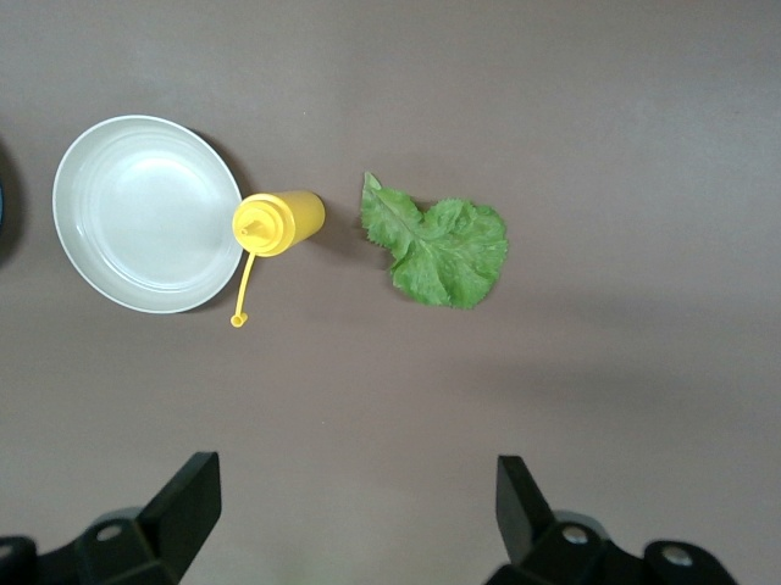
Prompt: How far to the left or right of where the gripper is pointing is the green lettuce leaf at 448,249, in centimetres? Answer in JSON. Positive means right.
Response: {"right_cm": 6.9}

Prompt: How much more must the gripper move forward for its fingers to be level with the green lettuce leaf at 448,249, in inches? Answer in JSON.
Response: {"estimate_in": 12.8}

